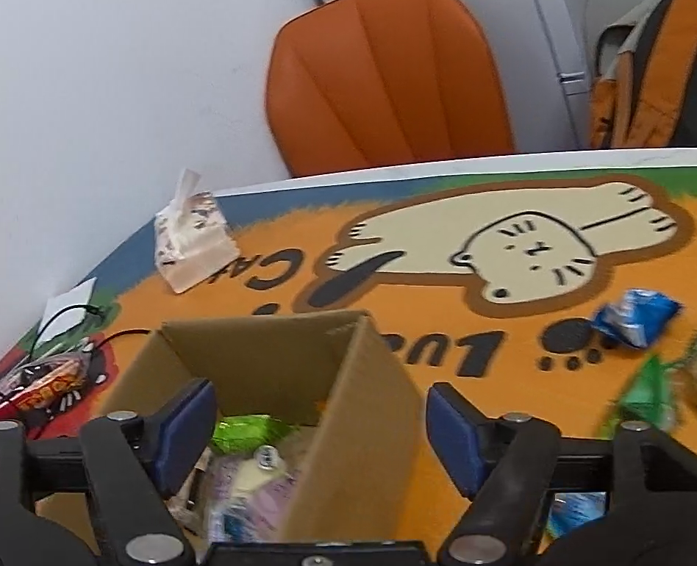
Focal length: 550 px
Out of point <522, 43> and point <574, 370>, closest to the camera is point <574, 370>.
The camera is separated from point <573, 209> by 43.1 centimeters.
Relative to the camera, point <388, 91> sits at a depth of 107.3 centimeters.
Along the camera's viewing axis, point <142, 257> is 75.5 centimeters out.
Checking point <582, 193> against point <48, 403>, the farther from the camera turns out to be point <48, 403>.
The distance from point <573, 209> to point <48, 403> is 55.0 centimeters.
